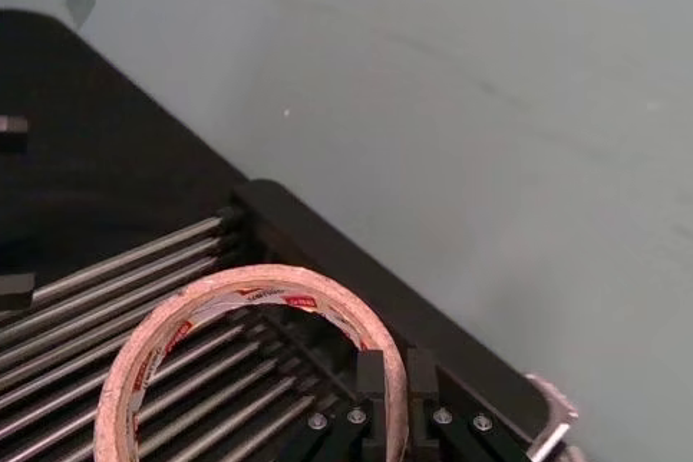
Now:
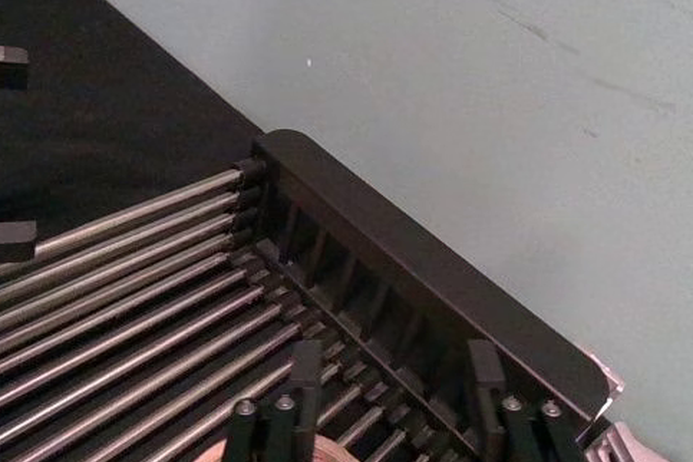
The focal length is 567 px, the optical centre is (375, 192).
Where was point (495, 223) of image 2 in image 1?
[459, 260]
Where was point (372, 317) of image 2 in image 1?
[343, 352]
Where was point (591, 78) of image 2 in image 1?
[537, 129]
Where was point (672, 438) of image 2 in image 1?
[626, 460]
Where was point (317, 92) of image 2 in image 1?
[295, 140]
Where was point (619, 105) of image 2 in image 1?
[561, 154]
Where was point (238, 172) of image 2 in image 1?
[219, 220]
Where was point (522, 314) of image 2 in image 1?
[476, 346]
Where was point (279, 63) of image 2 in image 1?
[260, 113]
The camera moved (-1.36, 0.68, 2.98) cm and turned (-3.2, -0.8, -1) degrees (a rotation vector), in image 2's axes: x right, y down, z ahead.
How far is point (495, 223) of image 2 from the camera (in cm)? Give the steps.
Match in image 1: (459, 260)
Lens distortion: small
With the camera's turn undone = (459, 260) rotated by (3.2, 0.8, 1) degrees = (466, 230)
Parallax in x = 466 − 495 = -29 px
Pixels from centre = 466 − 375 = 91 px
Depth = (focal length × move right − pixels from centre × move ahead) / parallax = (567 × (-1.36) − 91 × 2.98) / (-29) = (-771.12 − 271.18) / (-29) = -1042.3 / (-29) = 35.9 cm
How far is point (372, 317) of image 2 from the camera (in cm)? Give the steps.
Match in image 1: (343, 352)
Lens distortion: small
With the camera's turn undone = (343, 352) rotated by (3.2, 0.8, 1) degrees = (349, 318)
Parallax in x = 349 − 372 = -23 px
Pixels from centre = 349 − 375 = -26 px
Depth = (focal length × move right − pixels from centre × move ahead) / parallax = (567 × (-1.36) − (-26) × 2.98) / (-23) = (-771.12 − (-77.48)) / (-23) = -693.64 / (-23) = 30.2 cm
